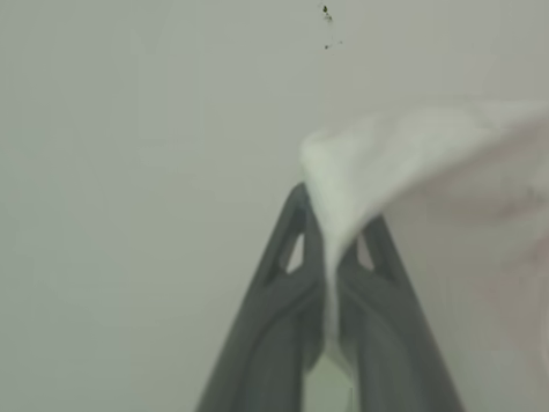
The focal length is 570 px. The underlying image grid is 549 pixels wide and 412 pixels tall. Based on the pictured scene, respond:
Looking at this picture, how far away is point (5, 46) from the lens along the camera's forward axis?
33.2 centimetres

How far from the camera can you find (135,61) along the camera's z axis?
1.114ft

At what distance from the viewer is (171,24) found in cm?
33.8

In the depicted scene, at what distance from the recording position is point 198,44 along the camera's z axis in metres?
0.341
